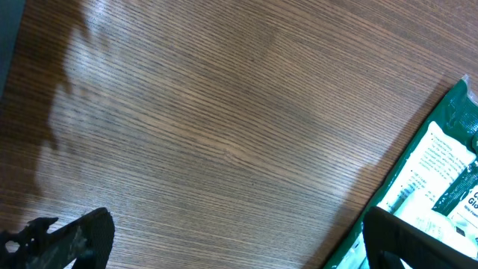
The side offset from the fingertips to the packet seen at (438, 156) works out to 6.5 in right.
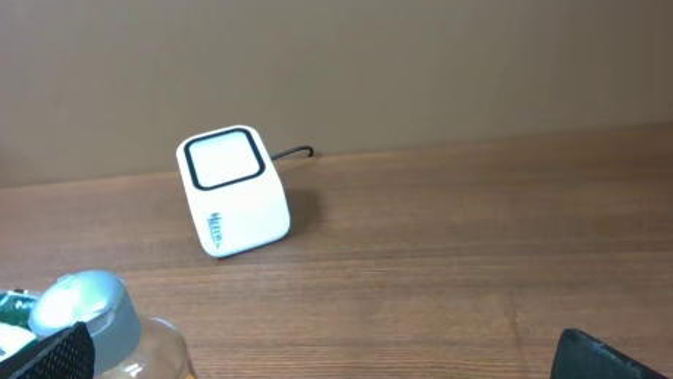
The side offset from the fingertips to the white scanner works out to 3.4 in left.
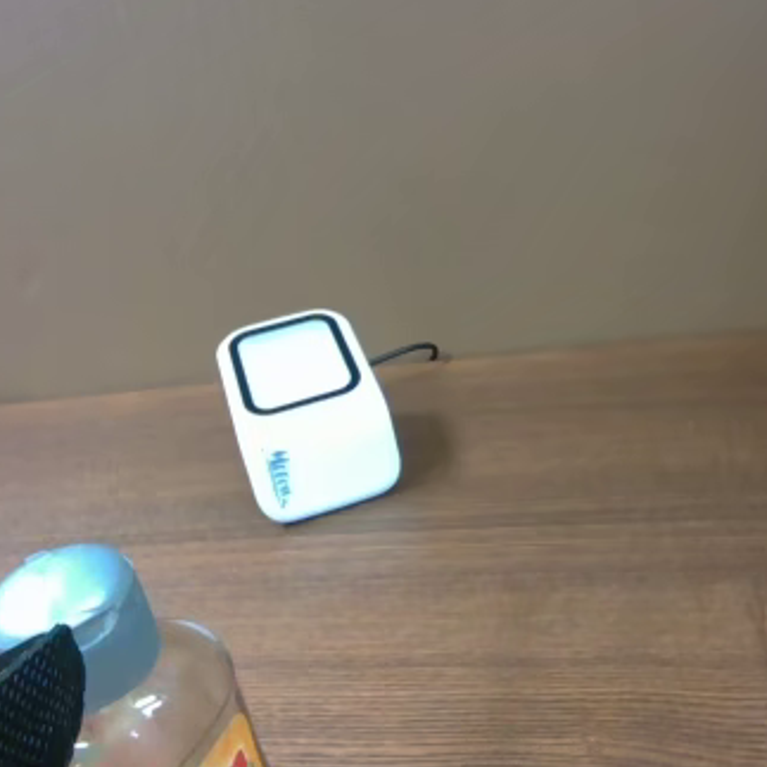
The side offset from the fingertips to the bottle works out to 2.5 in left.
